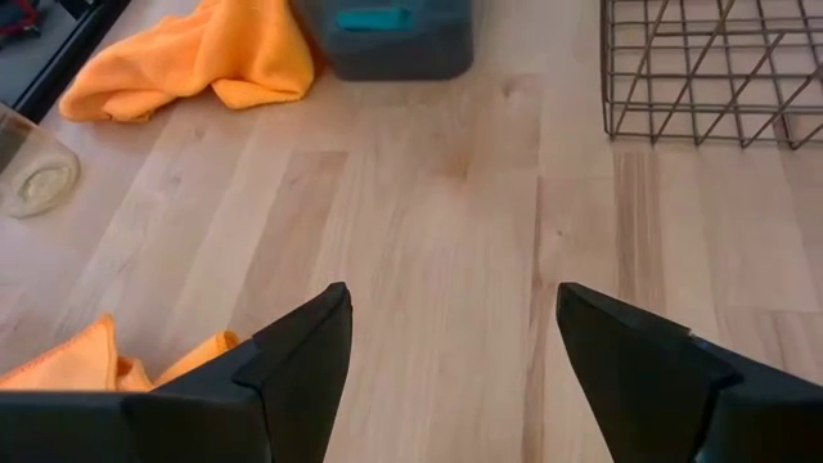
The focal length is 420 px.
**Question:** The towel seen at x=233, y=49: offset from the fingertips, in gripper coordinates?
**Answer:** left: 0.162m, then up: 0.083m, then forward: 0.277m

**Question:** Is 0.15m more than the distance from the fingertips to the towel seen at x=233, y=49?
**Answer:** no

